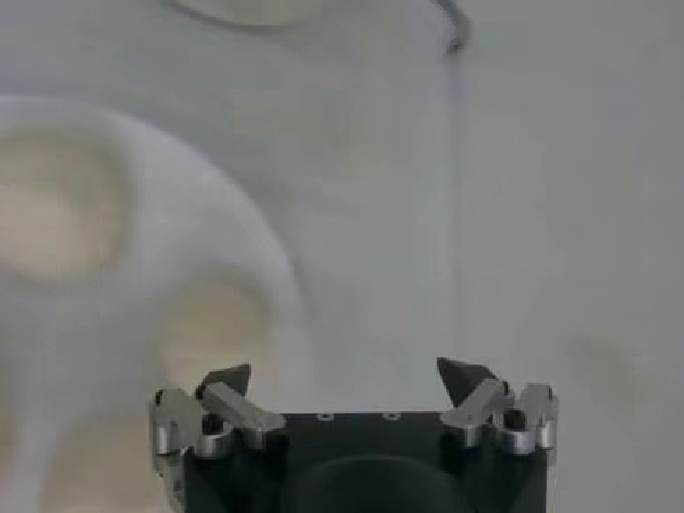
Which sits in front relative to the camera, the spot at pixel (24, 170) or the spot at pixel (305, 275)?
=> The spot at pixel (24, 170)
Which sits in front relative to the camera, the spot at pixel (9, 151) or the spot at pixel (364, 99)?
=> The spot at pixel (9, 151)
Which sits in front relative to the camera, the spot at pixel (257, 354) or the spot at pixel (335, 209)?
=> The spot at pixel (257, 354)
the depth at the spot at pixel (680, 443)? Roughly is fine.
=> 35 cm
Calculate the distance from the spot at pixel (305, 275) to the spot at pixel (364, 99). Roughly is fine.
=> 19 cm
What's the 3D distance the spot at pixel (24, 170) to the spot at pixel (335, 209)? Roughly is fine.
=> 24 cm
